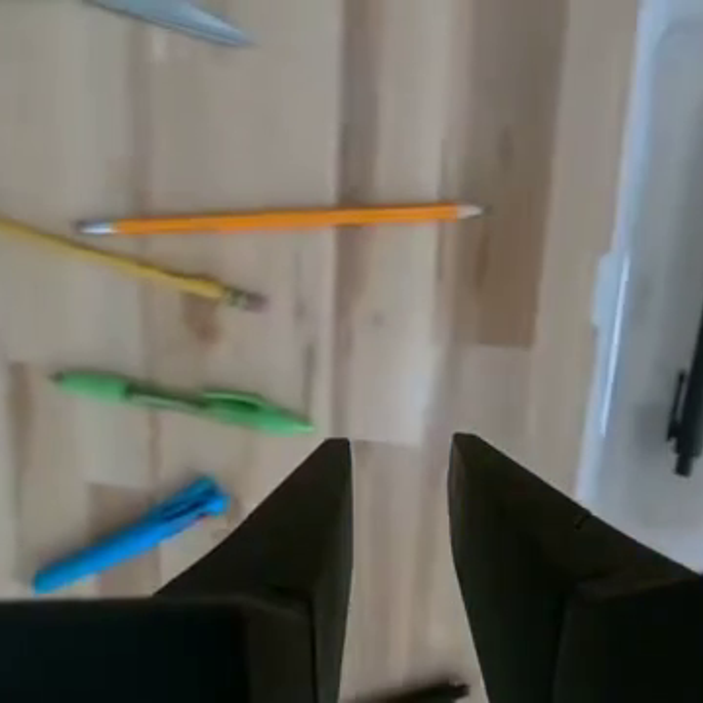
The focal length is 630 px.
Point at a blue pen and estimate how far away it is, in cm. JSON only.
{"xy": [200, 500], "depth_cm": 31.4}
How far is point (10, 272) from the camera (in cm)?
31.8
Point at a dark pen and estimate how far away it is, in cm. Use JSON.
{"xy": [696, 387], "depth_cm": 24.8}
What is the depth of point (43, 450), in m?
0.338
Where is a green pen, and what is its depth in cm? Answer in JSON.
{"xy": [227, 407], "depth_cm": 30.2}
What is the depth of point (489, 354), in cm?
27.3
